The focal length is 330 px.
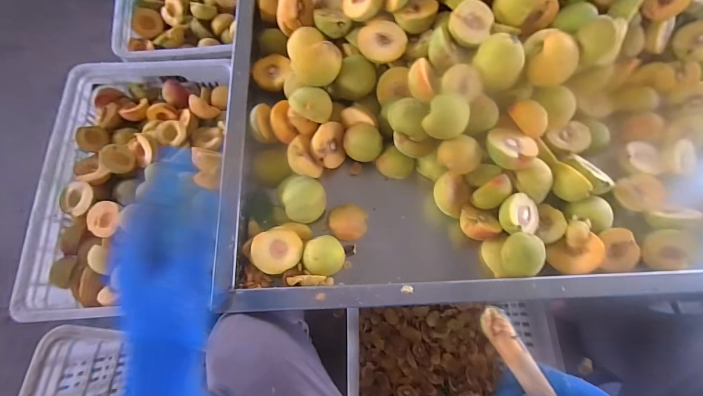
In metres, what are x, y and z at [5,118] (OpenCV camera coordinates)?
(-0.927, -0.213, 0.894)

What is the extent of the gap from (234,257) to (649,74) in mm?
683

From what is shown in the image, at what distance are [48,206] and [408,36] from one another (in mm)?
718

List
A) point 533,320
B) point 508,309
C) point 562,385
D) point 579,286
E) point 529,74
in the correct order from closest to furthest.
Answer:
1. point 562,385
2. point 579,286
3. point 529,74
4. point 533,320
5. point 508,309

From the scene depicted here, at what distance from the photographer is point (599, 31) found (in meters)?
0.451

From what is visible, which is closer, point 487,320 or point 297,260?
point 487,320

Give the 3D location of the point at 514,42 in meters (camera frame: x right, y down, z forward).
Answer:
(0.211, -0.202, 0.433)

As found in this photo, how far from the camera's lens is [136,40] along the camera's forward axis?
2.494 feet

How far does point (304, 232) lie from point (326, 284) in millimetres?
77

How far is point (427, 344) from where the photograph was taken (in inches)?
29.24

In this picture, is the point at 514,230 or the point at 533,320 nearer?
the point at 514,230

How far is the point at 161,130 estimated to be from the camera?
2.271 ft

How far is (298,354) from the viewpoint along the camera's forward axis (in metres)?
0.400

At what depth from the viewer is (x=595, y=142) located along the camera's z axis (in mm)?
553

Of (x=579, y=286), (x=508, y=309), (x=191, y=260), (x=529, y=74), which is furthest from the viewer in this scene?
(x=508, y=309)

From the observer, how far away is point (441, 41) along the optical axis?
46.2 cm

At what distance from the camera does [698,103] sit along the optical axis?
0.538m

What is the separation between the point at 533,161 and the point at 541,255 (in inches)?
5.01

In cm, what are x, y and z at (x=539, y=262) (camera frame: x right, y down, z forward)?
(24.7, 8.5, 43.8)

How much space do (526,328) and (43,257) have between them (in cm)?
90.1

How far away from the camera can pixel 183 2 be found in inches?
31.31

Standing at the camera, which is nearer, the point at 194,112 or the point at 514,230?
the point at 514,230

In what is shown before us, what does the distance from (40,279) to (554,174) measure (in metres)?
0.872
